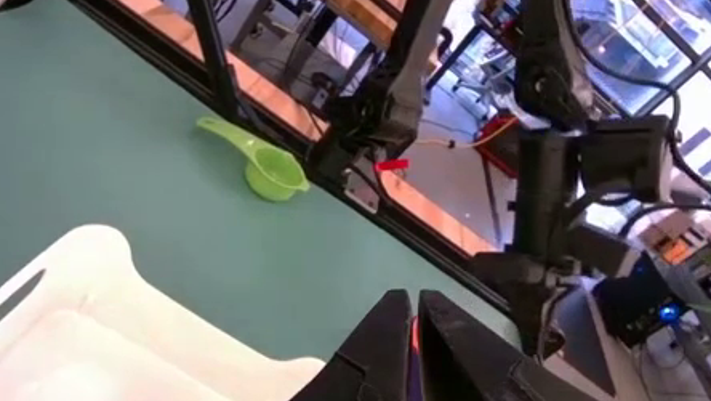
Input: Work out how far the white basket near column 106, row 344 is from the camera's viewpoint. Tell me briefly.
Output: That's 35.5 centimeters.
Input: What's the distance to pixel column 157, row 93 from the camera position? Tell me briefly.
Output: Roughly 60.7 centimeters from the viewpoint.
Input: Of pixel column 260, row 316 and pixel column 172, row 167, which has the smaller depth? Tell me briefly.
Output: Pixel column 260, row 316.
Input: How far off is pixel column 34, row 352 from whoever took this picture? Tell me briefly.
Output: Its depth is about 32.4 centimeters.
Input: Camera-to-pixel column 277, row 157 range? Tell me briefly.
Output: I'd say 61.4 centimeters.
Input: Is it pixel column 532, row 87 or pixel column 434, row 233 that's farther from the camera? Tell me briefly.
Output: Pixel column 434, row 233, I'd say.
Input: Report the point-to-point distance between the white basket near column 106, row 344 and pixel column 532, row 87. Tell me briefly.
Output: Approximately 40.5 centimeters.
